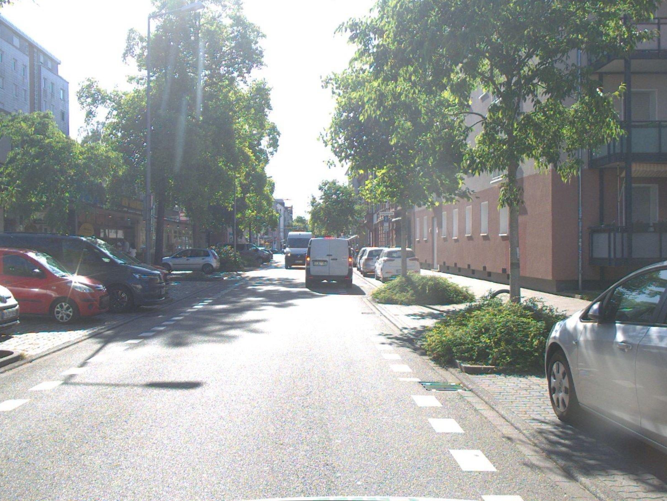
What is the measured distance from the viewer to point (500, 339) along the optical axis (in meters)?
9.15

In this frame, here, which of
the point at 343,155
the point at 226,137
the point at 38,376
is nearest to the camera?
the point at 38,376

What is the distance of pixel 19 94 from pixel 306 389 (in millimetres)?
81618

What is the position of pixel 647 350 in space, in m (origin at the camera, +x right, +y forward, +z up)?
(2.20, 4.73, -0.67)

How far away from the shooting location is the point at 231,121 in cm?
3947

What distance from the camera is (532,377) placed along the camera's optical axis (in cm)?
825

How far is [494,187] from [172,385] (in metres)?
21.8

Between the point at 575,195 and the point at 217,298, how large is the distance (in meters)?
11.7

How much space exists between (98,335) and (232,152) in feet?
100

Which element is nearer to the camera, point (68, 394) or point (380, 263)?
point (68, 394)

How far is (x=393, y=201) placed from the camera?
20565 mm

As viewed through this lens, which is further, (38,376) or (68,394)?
(38,376)

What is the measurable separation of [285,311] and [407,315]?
3.09 meters

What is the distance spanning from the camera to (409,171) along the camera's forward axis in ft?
59.5

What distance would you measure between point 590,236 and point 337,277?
371 inches

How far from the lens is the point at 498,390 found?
749 cm

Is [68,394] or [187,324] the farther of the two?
[187,324]

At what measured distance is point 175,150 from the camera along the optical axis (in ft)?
97.6

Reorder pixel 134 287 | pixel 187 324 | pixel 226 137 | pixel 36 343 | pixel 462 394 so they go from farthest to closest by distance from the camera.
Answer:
pixel 226 137
pixel 134 287
pixel 187 324
pixel 36 343
pixel 462 394

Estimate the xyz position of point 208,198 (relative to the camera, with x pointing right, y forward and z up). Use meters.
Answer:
(-8.43, 45.45, 3.32)

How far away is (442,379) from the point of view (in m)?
8.27

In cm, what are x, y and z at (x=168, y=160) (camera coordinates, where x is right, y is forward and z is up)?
(-738, 3008, 382)

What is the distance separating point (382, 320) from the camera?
1539 cm
